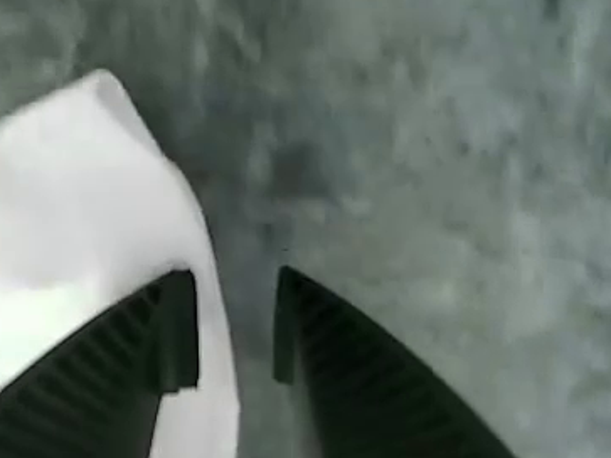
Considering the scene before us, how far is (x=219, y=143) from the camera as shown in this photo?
0.128 m

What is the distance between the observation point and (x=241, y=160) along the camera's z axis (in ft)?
0.426

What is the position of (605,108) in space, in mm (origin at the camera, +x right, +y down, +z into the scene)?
(49, -20, 130)

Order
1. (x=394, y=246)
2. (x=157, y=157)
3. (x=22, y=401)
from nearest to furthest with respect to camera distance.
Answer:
(x=22, y=401) < (x=157, y=157) < (x=394, y=246)

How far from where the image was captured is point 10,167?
11.6 cm

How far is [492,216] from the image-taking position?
13.8cm

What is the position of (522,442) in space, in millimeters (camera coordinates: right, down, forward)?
(43, 42, 160)

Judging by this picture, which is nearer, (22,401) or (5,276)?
(22,401)

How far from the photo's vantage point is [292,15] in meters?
0.120

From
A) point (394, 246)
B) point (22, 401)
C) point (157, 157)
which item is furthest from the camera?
point (394, 246)

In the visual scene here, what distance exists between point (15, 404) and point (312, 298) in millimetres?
46

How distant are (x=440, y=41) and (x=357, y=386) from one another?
0.057 meters

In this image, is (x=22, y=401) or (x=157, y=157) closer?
(x=22, y=401)

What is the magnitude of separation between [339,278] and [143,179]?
0.141 ft

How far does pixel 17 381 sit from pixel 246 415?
5.7 cm

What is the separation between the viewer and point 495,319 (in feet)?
0.482

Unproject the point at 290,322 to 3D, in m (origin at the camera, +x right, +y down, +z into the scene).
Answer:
(-0.002, 0.014, 0.117)

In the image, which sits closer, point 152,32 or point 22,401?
point 22,401

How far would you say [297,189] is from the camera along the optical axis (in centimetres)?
13.3

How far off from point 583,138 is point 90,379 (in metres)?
0.089

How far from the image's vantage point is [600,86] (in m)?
0.128

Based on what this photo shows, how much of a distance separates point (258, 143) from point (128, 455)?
55 mm

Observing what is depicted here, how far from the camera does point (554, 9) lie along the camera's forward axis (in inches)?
4.81
